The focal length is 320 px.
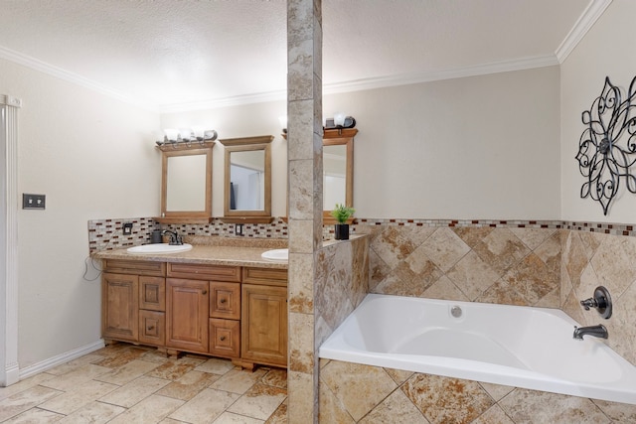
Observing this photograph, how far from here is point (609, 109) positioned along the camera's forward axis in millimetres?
1762

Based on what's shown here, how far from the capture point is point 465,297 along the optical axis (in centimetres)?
264

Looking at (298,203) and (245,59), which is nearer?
(298,203)

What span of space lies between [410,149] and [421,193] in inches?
15.3

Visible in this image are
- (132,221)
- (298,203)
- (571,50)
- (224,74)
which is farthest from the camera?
(132,221)

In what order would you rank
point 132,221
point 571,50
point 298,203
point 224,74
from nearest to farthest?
1. point 298,203
2. point 571,50
3. point 224,74
4. point 132,221

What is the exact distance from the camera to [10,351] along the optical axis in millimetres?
2336

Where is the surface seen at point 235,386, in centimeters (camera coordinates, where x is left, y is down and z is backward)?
(60, 127, -234)

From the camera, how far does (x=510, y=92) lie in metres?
2.54

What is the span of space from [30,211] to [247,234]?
171 cm

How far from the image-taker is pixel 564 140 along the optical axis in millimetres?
2361

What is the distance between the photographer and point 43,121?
254cm

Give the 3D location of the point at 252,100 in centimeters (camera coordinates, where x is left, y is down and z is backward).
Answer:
(66, -113, -325)

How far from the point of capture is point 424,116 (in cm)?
273

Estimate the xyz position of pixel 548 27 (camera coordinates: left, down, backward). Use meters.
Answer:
(-1.48, -1.19, -2.06)

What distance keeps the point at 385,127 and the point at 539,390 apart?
6.99 feet

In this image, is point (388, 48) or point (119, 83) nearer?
point (388, 48)

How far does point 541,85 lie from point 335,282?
2193mm

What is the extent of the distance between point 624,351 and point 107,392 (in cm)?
311

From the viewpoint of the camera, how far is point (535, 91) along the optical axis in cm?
248

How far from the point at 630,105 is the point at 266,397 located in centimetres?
267

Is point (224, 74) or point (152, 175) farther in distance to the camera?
point (152, 175)

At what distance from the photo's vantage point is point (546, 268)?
8.08ft
